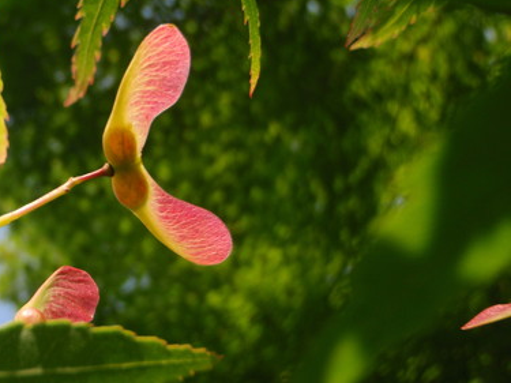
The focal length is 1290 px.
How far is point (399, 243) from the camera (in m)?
0.078
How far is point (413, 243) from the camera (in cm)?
7.8
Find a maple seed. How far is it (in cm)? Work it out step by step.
Location: (131, 136)
Edge pixels: (142, 41), (183, 256)
Size in the image = sqrt((183 - 142)^2 + (256 - 41)^2) = 219 px
Real size: about 2.3 cm
Depth = focal length * real size / size in the image = 1290 * 2.3 / 219 = 13.5 cm
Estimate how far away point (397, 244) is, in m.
0.078
